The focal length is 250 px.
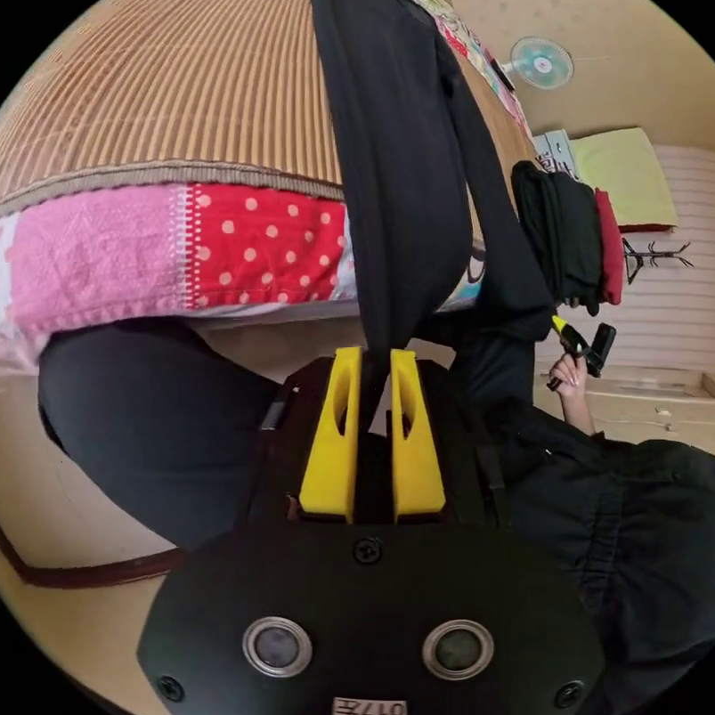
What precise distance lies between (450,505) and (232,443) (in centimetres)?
15.4

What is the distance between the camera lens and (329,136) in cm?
17.2

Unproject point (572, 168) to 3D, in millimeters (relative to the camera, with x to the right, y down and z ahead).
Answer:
(636, -581, 449)

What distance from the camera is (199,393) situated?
0.517 ft

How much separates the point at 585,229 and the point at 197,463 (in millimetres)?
948

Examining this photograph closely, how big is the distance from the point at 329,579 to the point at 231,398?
0.539 ft

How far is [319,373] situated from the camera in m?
0.108

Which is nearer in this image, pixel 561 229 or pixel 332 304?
pixel 332 304

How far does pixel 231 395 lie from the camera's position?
0.180 meters

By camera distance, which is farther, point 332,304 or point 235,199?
point 332,304

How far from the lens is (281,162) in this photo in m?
0.150

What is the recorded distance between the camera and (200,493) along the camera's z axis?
135mm

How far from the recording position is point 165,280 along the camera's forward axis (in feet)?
0.424

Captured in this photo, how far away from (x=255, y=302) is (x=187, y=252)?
6.9 centimetres

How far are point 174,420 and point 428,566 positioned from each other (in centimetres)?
16.7

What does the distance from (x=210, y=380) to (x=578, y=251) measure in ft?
2.802

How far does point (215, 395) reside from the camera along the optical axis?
0.167 metres

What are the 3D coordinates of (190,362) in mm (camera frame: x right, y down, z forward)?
(-120, 4, 161)

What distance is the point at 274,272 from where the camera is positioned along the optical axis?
0.180m

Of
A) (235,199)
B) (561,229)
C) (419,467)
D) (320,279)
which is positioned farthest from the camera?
(561,229)

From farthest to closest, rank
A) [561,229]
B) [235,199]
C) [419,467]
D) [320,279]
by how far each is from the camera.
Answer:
[561,229]
[320,279]
[235,199]
[419,467]

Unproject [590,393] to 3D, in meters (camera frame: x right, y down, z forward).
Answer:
(1.811, 0.286, 1.427)
